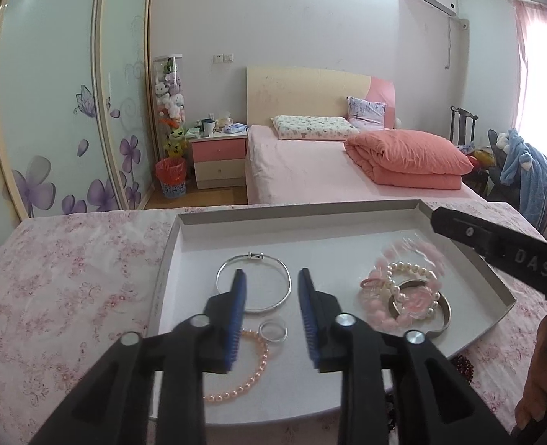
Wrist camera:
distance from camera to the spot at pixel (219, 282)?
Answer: approx. 0.210 m
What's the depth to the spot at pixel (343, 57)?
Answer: approx. 1.743 m
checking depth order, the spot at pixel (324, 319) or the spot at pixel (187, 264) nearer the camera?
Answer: the spot at pixel (324, 319)
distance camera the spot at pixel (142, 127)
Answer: approx. 1.631 m
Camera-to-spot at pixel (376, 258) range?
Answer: approx. 0.240 m
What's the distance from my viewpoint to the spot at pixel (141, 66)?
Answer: approx. 1.408 m
